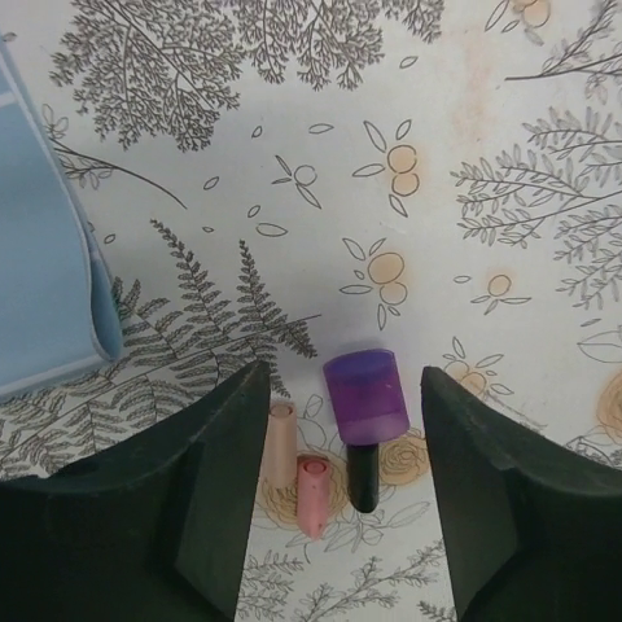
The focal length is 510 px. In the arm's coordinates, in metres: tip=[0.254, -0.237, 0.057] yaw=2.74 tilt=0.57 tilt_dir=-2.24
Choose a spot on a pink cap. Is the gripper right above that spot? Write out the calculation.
Pink cap: at (314, 469)
Spot straight below the gripper: (329, 333)
Gap right in the picture ≈ -0.007 m
Gap up in the picture ≈ -0.056 m
Picture right, in the arm's axes = (cos(yaw), sin(yaw)) = (cos(2.74), sin(2.74)) = (-0.920, 0.391)
Picture up, in the arm's axes = (-sin(yaw), cos(yaw)) = (-0.391, -0.920)
Move = gap right * picture right + gap up * picture up = -0.007 * (-0.920, 0.391) + (-0.056) * (-0.391, -0.920) = (0.028, 0.049) m
Target = tip + move = (0.254, -0.237) + (0.028, 0.049) = (0.282, -0.188) m
Length of the move = sqrt(0.028^2 + 0.049^2) = 0.056 m
Lined up (within 0.02 m)? 0.056 >= 0.02, so no
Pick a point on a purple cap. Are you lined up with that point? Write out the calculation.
Purple cap: at (363, 379)
Spot straight below the gripper: (329, 333)
Gap right in the picture ≈ 0.010 m
Gap up in the picture ≈ -0.013 m
Picture right, in the arm's axes = (cos(yaw), sin(yaw)) = (cos(2.74), sin(2.74)) = (-0.920, 0.391)
Picture up, in the arm's axes = (-sin(yaw), cos(yaw)) = (-0.391, -0.920)
Move = gap right * picture right + gap up * picture up = 0.010 * (-0.920, 0.391) + (-0.013) * (-0.391, -0.920) = (-0.004, 0.016) m
Target = tip + move = (0.254, -0.237) + (-0.004, 0.016) = (0.250, -0.221) m
Length of the move = sqrt((-0.004)^2 + 0.016^2) = 0.016 m
Lined up (within 0.02 m)? 0.016 < 0.02, so yes
